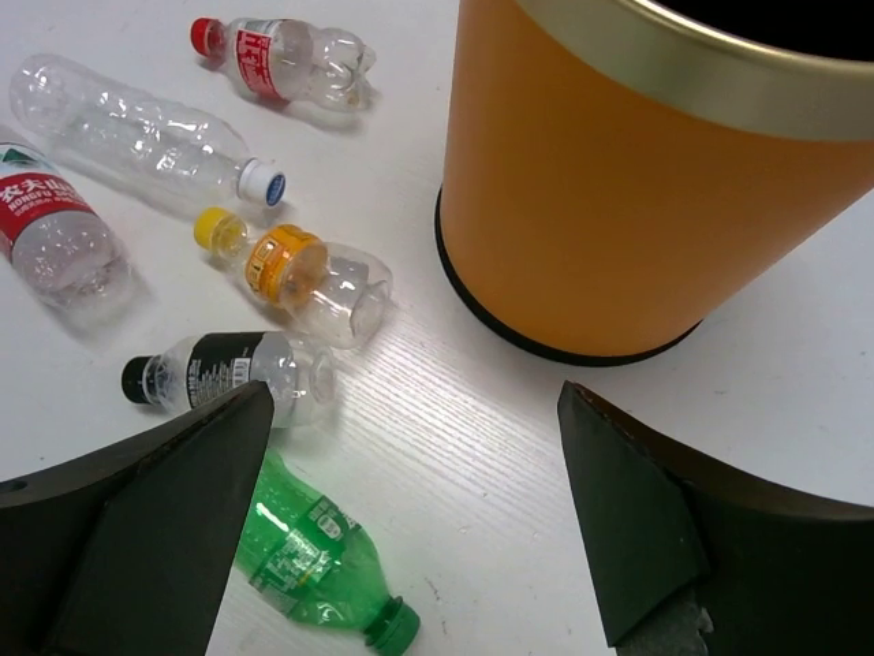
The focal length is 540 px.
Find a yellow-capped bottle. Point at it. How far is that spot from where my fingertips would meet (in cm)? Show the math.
Where the fingertips would meet: pixel (414, 395), depth ≈ 14.9 cm
Yellow-capped bottle: pixel (332, 287), depth ≈ 34.5 cm
Forward = object depth − fingertip depth = 34.5 − 14.9 = 19.6 cm
Right of the fingertips ≈ -6.1 cm
Down from the fingertips ≈ -4.8 cm
Straight-line distance = √(forward² + right² + down²) = √(19.6² + (-6.1)² + (-4.8)²) = 21.1 cm
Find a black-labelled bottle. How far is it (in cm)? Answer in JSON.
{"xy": [201, 368], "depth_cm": 31.7}
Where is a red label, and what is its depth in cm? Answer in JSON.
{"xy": [253, 47], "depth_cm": 41.7}
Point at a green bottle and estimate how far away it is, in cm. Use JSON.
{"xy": [305, 554], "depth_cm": 28.8}
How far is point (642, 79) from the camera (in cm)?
16.9
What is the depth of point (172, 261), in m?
0.406
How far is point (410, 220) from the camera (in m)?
0.426
